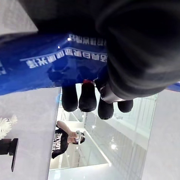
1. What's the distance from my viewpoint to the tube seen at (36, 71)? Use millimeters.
about 97mm
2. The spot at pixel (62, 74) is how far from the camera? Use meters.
about 0.103m
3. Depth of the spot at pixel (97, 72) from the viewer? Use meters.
about 0.102m
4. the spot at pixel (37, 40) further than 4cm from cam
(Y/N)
Y
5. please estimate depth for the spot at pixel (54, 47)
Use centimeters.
about 8.8cm
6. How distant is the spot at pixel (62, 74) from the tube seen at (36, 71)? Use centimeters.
about 1.9cm
